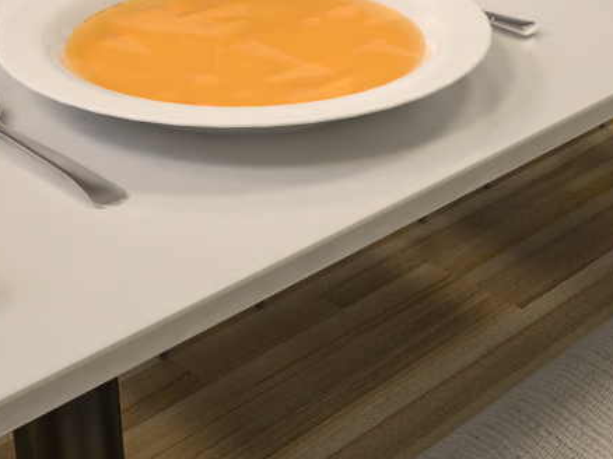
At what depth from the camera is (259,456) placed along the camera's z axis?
1652 millimetres

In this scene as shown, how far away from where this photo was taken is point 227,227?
0.64 metres

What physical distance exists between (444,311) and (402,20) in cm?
113

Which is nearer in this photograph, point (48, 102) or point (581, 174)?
point (48, 102)

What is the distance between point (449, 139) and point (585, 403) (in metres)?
0.28

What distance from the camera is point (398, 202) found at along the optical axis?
666mm

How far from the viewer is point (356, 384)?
1.78 meters

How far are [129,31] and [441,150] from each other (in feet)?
0.80

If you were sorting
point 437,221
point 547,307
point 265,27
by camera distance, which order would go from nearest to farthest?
point 265,27, point 547,307, point 437,221

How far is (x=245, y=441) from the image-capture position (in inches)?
66.1

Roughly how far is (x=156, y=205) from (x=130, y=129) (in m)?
0.10

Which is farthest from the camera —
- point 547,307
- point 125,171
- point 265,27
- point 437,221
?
point 437,221

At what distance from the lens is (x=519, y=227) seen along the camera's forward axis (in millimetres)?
2157

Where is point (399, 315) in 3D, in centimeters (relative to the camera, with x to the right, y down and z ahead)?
(14, 13, 193)

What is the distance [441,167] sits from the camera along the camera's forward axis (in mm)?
700

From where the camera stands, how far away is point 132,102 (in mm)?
700

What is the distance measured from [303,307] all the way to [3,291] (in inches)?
53.9

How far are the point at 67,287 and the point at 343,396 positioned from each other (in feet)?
3.90

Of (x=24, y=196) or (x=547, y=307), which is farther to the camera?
(x=547, y=307)

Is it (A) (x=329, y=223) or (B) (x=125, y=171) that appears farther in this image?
(B) (x=125, y=171)

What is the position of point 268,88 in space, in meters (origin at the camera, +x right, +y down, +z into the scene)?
(-0.02, -0.08, 0.75)

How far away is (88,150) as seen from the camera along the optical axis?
720 mm

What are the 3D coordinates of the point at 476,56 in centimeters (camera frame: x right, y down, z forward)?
(11, -11, 76)
